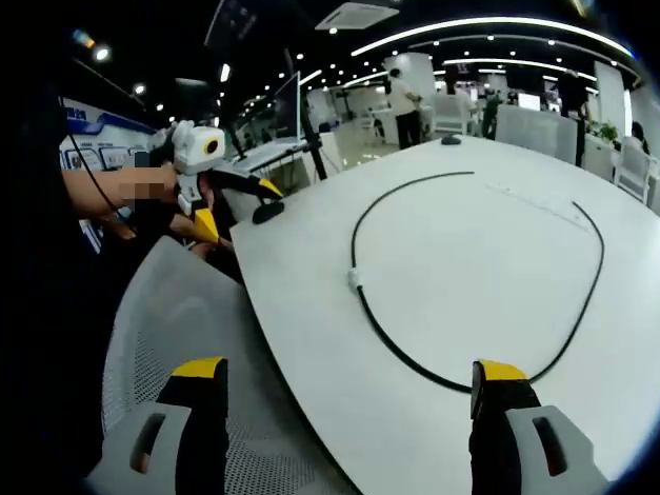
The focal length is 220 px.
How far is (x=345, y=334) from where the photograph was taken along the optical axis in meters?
0.244

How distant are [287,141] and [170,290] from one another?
0.617 metres

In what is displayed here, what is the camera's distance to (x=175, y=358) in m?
0.186

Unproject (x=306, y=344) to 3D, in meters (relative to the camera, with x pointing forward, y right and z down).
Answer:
(0.245, -0.028, 0.115)

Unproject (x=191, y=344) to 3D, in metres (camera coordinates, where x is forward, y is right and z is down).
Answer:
(0.221, -0.177, 0.119)

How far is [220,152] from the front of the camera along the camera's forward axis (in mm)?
288

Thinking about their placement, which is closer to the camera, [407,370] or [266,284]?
[407,370]

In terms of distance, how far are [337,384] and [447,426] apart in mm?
118

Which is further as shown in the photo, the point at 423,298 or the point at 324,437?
the point at 423,298

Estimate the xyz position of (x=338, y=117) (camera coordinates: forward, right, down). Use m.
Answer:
(5.014, 0.177, -3.337)

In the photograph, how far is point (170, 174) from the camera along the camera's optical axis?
0.264 meters

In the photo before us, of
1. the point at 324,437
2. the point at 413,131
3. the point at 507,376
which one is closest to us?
the point at 507,376

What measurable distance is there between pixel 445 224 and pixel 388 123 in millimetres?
4084

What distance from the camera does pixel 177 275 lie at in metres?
0.286

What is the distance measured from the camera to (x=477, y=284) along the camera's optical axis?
0.238 m

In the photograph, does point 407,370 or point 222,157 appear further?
point 222,157

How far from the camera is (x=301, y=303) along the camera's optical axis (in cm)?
30.4

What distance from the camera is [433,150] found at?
0.756m

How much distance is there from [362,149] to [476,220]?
4313mm

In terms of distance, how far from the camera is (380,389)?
7.03 inches

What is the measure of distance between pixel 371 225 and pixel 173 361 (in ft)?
1.270

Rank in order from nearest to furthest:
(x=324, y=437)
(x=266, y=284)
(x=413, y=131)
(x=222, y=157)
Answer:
(x=324, y=437) → (x=222, y=157) → (x=266, y=284) → (x=413, y=131)

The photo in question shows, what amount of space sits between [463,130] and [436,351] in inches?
117.51
